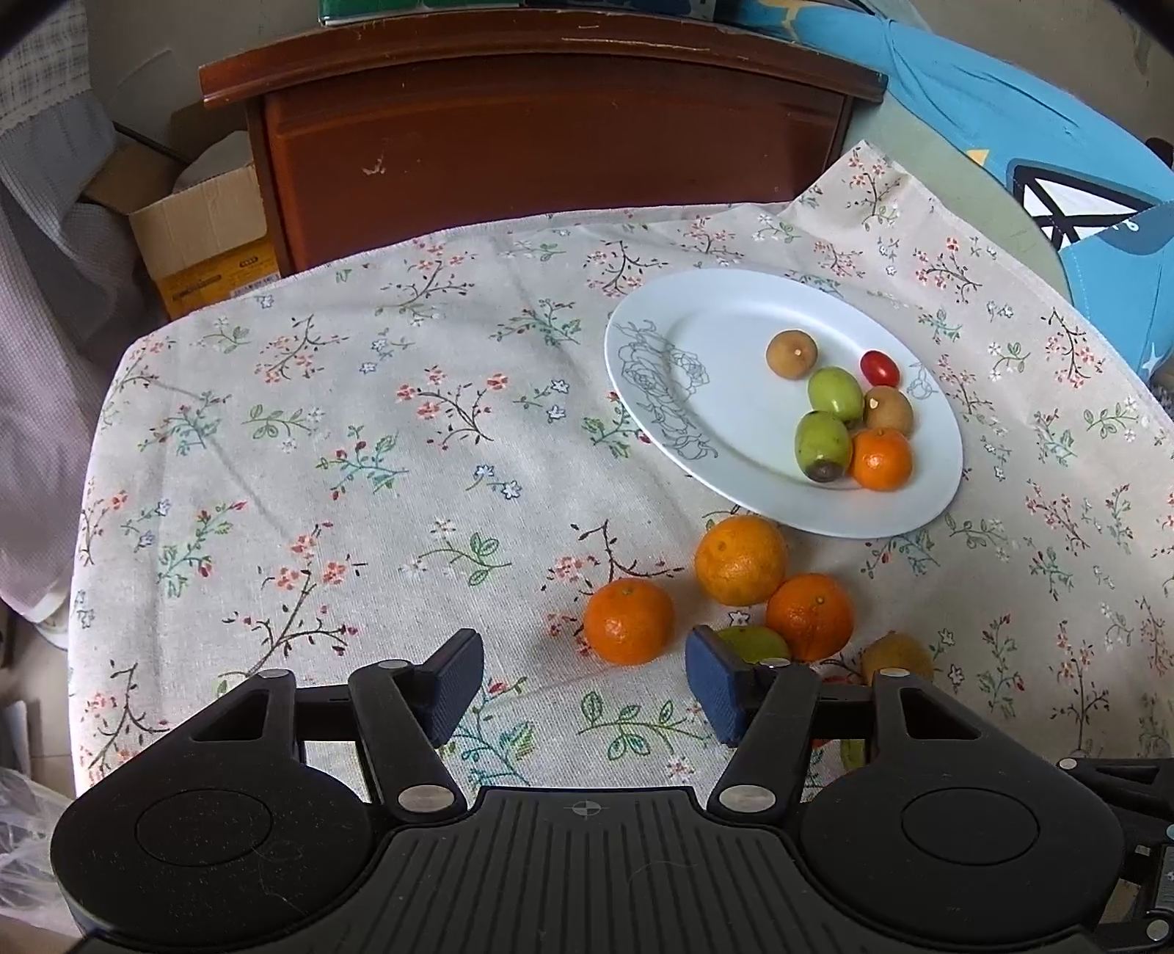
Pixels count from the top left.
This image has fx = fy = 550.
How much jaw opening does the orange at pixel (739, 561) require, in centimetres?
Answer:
About 3.4 cm
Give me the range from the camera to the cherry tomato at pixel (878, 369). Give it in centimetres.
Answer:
About 27.7 cm
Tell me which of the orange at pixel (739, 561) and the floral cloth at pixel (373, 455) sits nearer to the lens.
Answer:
The orange
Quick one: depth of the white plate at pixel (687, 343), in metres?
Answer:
About 0.288 m
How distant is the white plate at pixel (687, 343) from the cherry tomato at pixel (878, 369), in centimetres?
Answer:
About 11.4 cm
